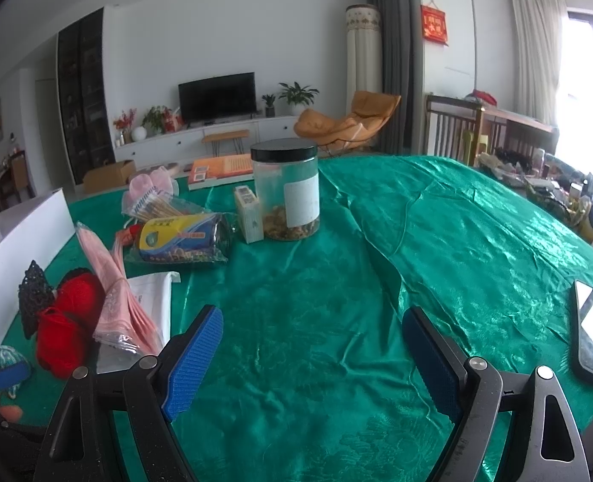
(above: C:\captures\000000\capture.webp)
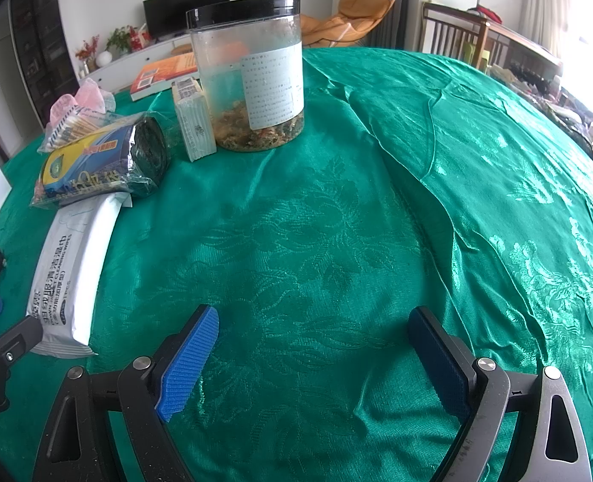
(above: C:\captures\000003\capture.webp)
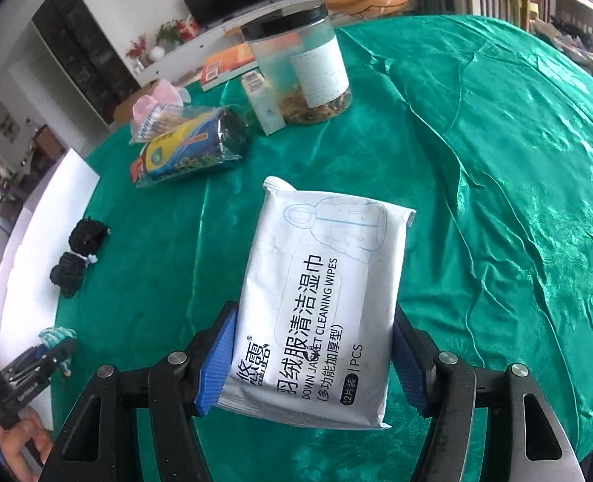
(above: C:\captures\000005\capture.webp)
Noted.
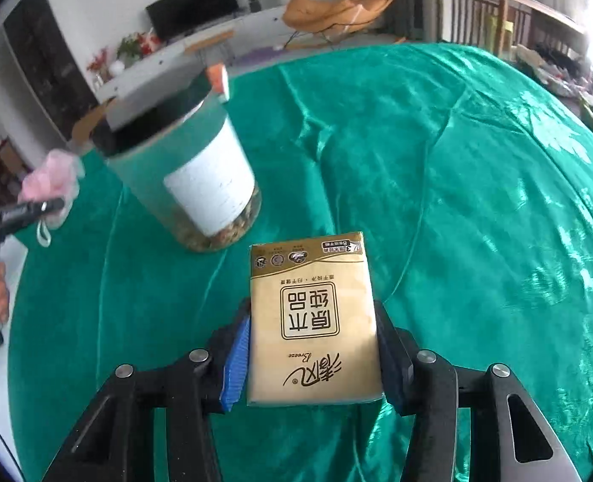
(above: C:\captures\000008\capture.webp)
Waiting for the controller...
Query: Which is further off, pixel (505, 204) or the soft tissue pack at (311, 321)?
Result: Comparing the soft tissue pack at (311, 321) and pixel (505, 204), the more distant object is pixel (505, 204).
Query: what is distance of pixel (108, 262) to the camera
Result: The z-distance from the camera to pixel (108, 262) is 0.7 ft.
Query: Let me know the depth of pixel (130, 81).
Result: Relative to the camera, pixel (130, 81) sits at a depth of 7.4 ft.
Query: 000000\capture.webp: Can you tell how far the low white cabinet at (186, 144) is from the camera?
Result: Looking through the camera, the low white cabinet at (186, 144) is about 9.6 ft away.
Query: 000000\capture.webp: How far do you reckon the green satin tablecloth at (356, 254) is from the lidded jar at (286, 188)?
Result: The vector from the green satin tablecloth at (356, 254) to the lidded jar at (286, 188) has a length of 0.3 ft.
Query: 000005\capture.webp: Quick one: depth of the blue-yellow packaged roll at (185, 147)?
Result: The photo places the blue-yellow packaged roll at (185, 147) at a depth of 0.7 ft.
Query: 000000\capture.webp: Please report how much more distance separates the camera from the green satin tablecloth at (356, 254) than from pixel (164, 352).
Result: Depth-wise, the green satin tablecloth at (356, 254) exceeds pixel (164, 352) by 0.5 ft.
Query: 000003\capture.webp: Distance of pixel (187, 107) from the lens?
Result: The camera sees pixel (187, 107) at a depth of 1.0 ft.
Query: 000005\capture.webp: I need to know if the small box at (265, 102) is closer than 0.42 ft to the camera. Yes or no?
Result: No.
